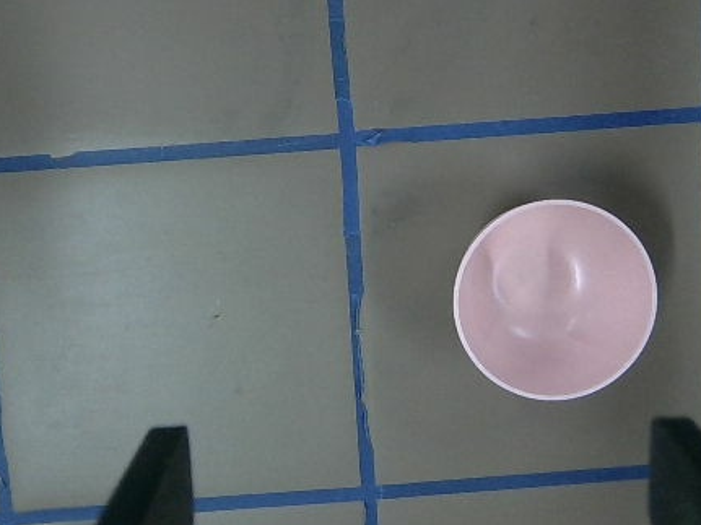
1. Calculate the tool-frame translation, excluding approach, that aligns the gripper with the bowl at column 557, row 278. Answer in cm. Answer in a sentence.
The gripper should go 11.1 centimeters to the right and 4.6 centimeters down.
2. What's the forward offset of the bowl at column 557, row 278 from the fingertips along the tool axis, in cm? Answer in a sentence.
In the pointing direction, the distance still to close between the jaws and the bowl at column 557, row 278 is 31.8 centimeters.
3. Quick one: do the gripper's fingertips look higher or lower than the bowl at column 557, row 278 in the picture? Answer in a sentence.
The gripper's fingertips are lower in the picture.
